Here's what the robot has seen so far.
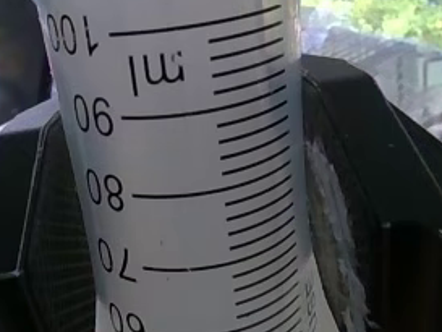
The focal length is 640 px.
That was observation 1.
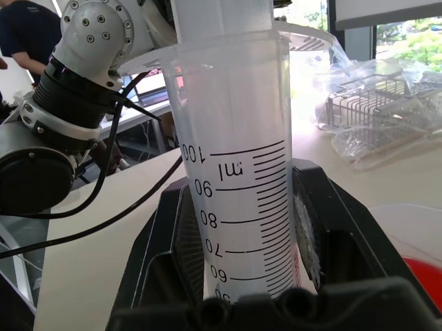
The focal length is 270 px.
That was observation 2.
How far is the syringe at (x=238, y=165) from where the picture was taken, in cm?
7.2cm.
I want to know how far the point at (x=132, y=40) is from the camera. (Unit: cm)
20.7cm.
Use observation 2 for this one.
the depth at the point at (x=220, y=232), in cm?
8.0cm.
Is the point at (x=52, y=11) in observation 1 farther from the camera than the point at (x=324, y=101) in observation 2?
Nope.
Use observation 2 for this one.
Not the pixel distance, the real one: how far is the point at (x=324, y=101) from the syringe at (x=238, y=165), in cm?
49.8cm.
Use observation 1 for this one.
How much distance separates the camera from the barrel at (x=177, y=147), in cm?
7.9cm.
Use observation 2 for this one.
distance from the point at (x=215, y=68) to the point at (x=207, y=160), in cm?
2.4cm.
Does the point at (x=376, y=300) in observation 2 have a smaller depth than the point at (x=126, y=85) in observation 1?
Yep.
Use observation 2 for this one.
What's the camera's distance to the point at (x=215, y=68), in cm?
6.6cm.
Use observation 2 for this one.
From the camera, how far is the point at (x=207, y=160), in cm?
7.3cm.
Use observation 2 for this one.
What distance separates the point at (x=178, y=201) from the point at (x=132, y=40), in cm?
17.7cm.
